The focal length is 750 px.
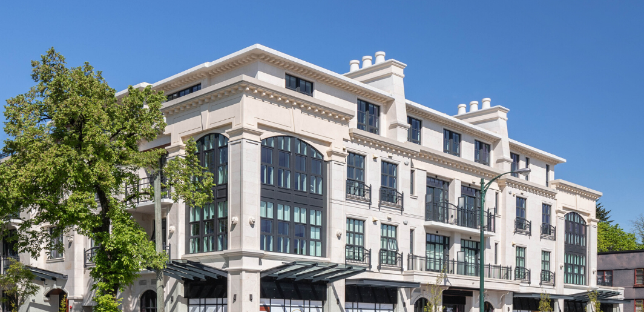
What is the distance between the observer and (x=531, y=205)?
52790mm

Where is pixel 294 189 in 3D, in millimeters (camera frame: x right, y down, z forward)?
(-1306, 1604, 35352)

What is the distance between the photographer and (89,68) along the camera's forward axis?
91.2 ft

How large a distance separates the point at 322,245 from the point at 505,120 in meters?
21.2

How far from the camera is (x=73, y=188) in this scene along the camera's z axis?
26.6 m

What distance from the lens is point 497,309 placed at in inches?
1876

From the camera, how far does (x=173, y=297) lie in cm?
3538

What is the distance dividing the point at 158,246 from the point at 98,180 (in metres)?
3.46

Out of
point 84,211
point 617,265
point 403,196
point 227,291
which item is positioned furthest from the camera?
point 617,265

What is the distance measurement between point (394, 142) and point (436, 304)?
934 centimetres

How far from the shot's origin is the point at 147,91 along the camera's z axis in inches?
1120

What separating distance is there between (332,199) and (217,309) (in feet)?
25.6

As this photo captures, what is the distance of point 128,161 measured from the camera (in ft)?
90.1

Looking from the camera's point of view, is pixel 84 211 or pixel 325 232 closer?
pixel 84 211

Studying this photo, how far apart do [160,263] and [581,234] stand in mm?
41504

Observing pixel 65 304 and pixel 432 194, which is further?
pixel 432 194

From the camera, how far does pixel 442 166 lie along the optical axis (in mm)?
45079

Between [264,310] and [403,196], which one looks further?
[403,196]

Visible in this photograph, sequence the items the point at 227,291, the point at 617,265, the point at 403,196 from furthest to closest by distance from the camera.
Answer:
1. the point at 617,265
2. the point at 403,196
3. the point at 227,291

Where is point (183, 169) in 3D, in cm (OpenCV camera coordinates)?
(-542, 52, 2916)

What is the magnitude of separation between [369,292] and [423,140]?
10.7m

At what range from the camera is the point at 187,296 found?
35.2 metres

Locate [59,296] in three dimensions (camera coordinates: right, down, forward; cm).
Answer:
(-1567, 838, 4399)
